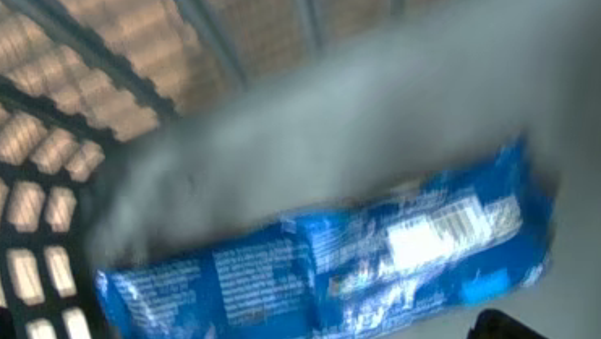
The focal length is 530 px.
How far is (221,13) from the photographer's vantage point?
0.18 m

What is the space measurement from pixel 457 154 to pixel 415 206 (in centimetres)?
3.6

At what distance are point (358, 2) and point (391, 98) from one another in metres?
0.06

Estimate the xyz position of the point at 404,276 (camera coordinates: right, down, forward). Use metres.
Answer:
(0.043, 0.045, 0.230)

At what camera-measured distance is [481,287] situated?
9.00 inches

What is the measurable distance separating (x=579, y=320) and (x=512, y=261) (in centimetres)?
4.1

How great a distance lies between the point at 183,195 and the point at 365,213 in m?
0.09

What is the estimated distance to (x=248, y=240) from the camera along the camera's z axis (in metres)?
0.23

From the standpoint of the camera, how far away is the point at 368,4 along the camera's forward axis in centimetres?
21.8

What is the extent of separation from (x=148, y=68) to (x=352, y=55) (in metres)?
0.10

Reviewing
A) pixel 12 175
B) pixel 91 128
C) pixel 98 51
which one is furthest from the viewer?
pixel 91 128

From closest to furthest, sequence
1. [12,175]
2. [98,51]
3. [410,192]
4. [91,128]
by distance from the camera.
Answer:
[98,51], [12,175], [91,128], [410,192]

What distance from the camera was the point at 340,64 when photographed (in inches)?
10.03

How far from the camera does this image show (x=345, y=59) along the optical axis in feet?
0.83

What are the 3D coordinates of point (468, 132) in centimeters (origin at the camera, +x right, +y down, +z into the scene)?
(7.7, -1.7, 25.3)

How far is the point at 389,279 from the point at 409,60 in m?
0.10

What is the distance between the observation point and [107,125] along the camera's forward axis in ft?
0.73

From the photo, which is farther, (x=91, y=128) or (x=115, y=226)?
(x=115, y=226)

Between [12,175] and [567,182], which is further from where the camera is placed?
[567,182]

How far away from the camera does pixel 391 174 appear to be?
251 millimetres

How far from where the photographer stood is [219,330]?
0.22 metres

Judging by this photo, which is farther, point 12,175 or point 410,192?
point 410,192

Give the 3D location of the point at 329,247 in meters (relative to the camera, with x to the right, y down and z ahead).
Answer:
(0.012, 0.033, 0.233)
